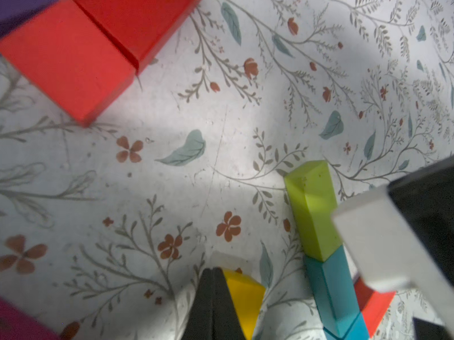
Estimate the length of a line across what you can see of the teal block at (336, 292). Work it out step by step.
Real span ≈ 3.1 cm
Edge pixels: (314, 298), (354, 288)
Span in pixels = sqrt((354 - 314)^2 + (298 - 288)^2) = 41 px
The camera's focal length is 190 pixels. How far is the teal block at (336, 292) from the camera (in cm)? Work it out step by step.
Depth = focal length * real span / span in pixels = 190 * 3.1 / 41 = 14.4 cm
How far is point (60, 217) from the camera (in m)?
0.077
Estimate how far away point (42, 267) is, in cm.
7.5
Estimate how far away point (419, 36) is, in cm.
23.9
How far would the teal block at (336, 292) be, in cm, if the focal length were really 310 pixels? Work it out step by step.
Depth = focal length * real span / span in pixels = 310 * 3.1 / 41 = 23.4 cm
